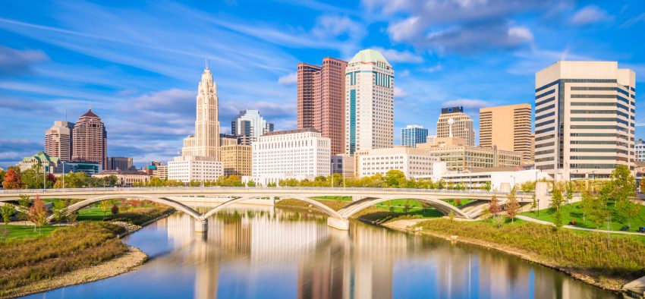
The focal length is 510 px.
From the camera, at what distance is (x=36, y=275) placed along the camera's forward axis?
145 ft

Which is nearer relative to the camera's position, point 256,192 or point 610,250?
point 610,250

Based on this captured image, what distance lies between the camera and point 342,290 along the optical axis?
4681cm

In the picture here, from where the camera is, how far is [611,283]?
4484 centimetres

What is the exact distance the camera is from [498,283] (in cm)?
4931

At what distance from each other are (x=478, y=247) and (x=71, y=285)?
1916 inches

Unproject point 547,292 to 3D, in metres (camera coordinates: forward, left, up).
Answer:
(45.31, -19.96, -12.69)

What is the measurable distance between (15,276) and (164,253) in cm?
2076

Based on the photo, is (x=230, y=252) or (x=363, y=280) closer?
(x=363, y=280)

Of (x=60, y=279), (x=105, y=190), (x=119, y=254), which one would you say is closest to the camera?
(x=60, y=279)

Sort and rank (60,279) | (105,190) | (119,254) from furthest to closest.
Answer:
(105,190) → (119,254) → (60,279)

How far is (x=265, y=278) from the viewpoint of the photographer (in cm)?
5141

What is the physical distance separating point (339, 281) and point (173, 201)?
3672 centimetres

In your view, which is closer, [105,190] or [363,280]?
[363,280]

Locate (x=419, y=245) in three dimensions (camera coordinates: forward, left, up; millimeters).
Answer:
(70000, -13261, -13157)

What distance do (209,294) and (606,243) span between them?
4100 centimetres

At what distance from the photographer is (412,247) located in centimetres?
6881

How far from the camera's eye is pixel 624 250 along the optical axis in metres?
50.5

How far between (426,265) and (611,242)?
19255mm

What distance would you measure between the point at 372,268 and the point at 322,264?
18.9 ft

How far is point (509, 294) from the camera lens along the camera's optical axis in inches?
1802

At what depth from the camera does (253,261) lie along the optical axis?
59.9 meters

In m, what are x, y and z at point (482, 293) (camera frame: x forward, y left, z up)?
(46.44, -14.52, -13.07)
